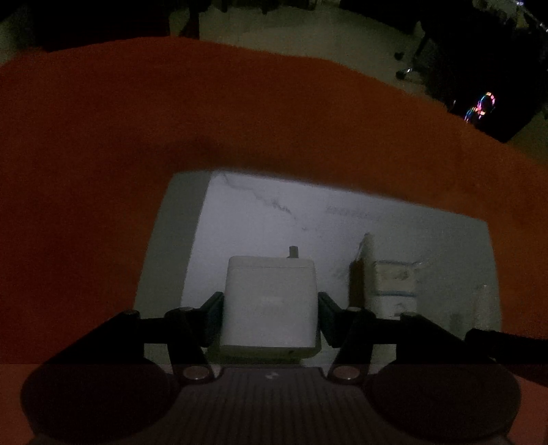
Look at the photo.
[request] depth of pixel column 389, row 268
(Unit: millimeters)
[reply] 166 millimeters.
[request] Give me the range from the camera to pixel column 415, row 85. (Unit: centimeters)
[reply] 122.2 centimeters.
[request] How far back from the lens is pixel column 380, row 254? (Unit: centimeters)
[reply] 22.4 centimeters.
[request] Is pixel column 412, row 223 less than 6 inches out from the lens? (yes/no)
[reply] No.
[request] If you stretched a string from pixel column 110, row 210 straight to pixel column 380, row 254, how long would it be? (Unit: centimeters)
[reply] 26.6 centimeters.
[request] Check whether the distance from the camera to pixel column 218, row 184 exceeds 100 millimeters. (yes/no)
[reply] Yes.
